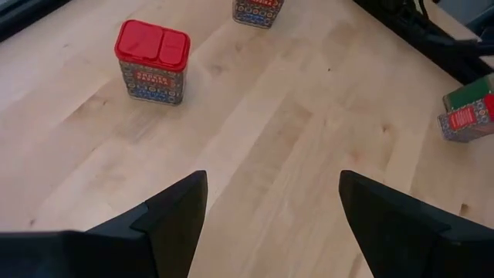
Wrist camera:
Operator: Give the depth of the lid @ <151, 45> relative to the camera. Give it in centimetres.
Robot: 23.9 cm
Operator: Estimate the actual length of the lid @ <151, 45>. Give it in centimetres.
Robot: 6.5 cm
